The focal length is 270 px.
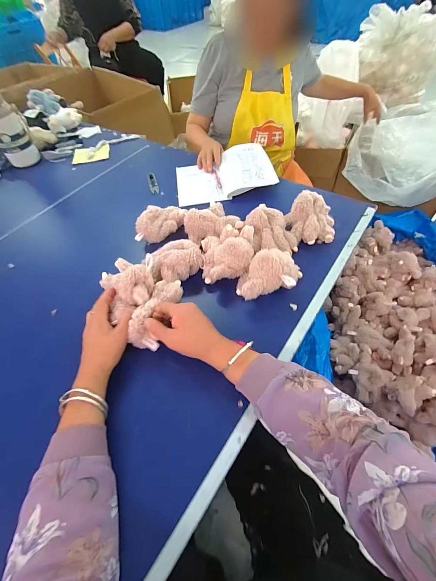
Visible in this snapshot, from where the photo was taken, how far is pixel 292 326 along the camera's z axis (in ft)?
1.581

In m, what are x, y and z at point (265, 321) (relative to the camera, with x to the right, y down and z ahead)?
(0.086, 0.057, 0.490)

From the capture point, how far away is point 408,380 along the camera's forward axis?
30.66 inches

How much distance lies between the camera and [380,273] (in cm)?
99.0

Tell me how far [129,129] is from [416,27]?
1.540 metres

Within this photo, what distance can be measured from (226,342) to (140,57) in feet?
7.740

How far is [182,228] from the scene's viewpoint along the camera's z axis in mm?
628

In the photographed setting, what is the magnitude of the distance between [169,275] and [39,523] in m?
0.376

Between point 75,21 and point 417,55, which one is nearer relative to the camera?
point 417,55

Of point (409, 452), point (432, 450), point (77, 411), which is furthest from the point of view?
point (432, 450)

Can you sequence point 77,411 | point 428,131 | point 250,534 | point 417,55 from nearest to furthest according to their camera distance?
1. point 77,411
2. point 250,534
3. point 428,131
4. point 417,55

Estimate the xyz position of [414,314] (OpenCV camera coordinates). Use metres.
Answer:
(0.640, 0.079, 0.878)

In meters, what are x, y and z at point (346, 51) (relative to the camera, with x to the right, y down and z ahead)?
(0.567, -1.055, 1.188)

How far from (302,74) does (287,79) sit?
94 millimetres

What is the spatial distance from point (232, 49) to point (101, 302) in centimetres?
83.4

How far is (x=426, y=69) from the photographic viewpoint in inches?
58.13

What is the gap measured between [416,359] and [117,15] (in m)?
2.597

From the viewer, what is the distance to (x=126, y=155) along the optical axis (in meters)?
0.907

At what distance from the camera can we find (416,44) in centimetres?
139.0

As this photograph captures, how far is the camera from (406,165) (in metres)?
1.071

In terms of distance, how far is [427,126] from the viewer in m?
1.095

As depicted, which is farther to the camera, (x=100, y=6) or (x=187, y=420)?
(x=100, y=6)

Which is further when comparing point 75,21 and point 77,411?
point 75,21
